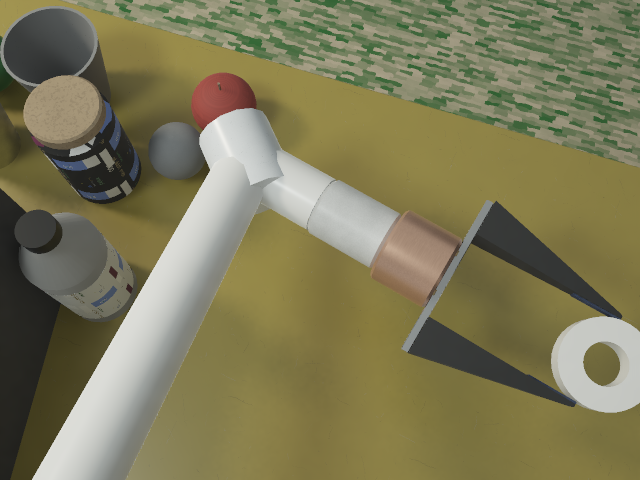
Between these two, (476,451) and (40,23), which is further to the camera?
(40,23)

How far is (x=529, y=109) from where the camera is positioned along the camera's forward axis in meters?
1.69

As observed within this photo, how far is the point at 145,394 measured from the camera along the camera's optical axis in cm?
38.6

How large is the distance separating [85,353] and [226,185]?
243mm

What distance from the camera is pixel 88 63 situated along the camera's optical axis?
614 mm

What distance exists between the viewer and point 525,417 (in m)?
0.60

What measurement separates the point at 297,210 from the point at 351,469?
24.0 cm

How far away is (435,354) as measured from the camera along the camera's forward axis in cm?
47.7

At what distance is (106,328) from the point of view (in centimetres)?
62.1

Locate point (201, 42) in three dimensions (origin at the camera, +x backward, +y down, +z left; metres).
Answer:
(-0.729, -0.218, 0.131)

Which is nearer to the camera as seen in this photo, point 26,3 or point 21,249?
point 21,249

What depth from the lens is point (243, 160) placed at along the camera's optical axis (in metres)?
0.50

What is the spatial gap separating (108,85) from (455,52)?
1.25 meters

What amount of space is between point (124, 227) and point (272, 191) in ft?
0.71

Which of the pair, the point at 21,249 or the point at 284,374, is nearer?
the point at 21,249

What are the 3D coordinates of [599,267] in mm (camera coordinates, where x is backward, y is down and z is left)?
(-644, 27, -273)

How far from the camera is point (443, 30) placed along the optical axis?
1.77 metres
